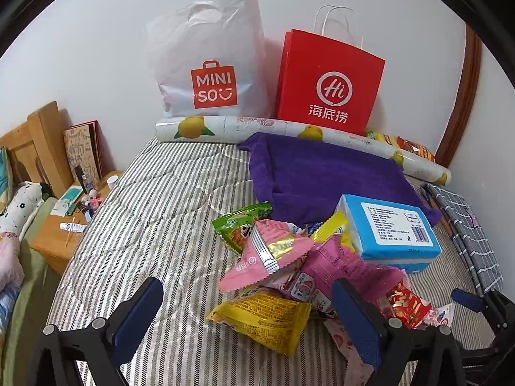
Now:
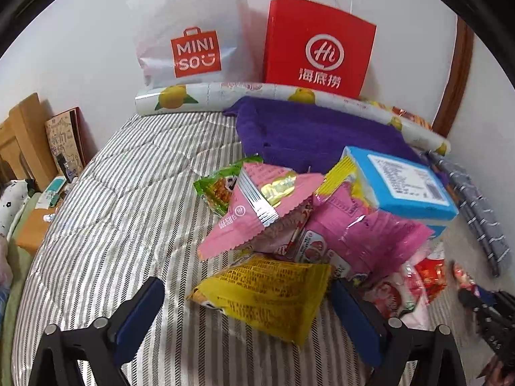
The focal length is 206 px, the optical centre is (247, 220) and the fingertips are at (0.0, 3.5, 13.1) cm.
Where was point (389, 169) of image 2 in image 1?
[378, 216]
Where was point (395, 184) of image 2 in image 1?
[381, 231]
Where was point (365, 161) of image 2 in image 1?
[357, 209]
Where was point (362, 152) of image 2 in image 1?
[356, 200]
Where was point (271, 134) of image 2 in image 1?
[280, 173]
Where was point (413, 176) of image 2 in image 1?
[402, 220]
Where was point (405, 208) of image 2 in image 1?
[388, 252]
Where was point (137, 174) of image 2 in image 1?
[161, 205]
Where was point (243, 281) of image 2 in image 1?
[251, 309]
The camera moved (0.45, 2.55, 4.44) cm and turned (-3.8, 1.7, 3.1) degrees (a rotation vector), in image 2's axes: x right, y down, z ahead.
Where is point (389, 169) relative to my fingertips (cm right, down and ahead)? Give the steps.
Match in image 1: (378, 216)
Lens distortion: too large to triangulate
Depth by eye ≈ 17.4 cm
Right of the camera ≈ 14.8 cm
Down from the camera ≈ -5.4 cm
Offset = (right, down, depth) − fingertips = (14.8, -5.4, 17.4) − (0.0, 3.5, 13.1) = (14.8, -8.9, 4.3) cm
Between the fingers? no
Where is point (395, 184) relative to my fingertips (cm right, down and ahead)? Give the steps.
Match in image 1: (381, 231)
Lens distortion: too large to triangulate
Depth by eye ≈ 15.9 cm
Right of the camera ≈ 14.2 cm
Down from the camera ≈ -3.5 cm
Offset = (right, down, depth) − fingertips = (14.2, -3.5, 15.9) − (0.0, 3.5, 13.1) = (14.2, -7.0, 2.8) cm
Between the fingers? no
